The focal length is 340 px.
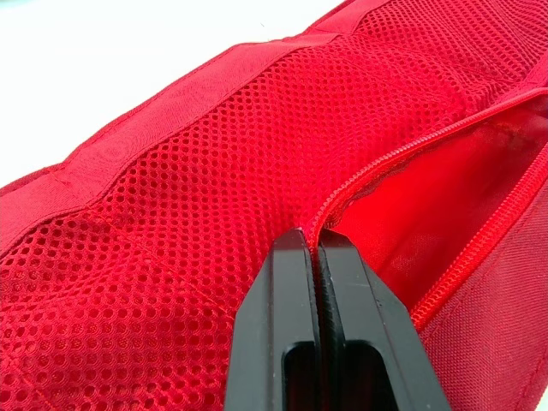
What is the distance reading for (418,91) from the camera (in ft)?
0.43

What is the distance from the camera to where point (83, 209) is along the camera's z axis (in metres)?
0.10

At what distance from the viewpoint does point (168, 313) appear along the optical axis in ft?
0.29

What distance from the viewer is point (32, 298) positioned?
0.286 feet

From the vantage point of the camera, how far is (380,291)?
0.07 m

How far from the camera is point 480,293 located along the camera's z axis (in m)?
0.09

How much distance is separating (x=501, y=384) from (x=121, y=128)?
0.484 feet

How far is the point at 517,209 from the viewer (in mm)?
95

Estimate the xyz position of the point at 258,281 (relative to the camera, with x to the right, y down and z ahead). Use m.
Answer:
(-0.004, 0.016, 0.071)

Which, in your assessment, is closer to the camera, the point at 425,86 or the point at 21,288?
the point at 21,288

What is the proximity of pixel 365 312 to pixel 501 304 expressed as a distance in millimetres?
55

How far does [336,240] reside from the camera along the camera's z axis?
82mm

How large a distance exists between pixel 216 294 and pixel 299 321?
3.8cm

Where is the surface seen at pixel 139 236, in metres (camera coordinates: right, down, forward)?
(-0.041, 0.009, 0.102)

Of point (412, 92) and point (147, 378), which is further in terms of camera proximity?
point (412, 92)

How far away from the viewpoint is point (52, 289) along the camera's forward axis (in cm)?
9.0

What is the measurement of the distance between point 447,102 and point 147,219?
117mm

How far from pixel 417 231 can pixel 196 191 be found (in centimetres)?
7.5

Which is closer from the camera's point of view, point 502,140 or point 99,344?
point 99,344

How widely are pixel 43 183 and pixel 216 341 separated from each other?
0.08m

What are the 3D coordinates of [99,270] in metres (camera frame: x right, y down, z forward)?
(-0.049, 0.018, 0.093)
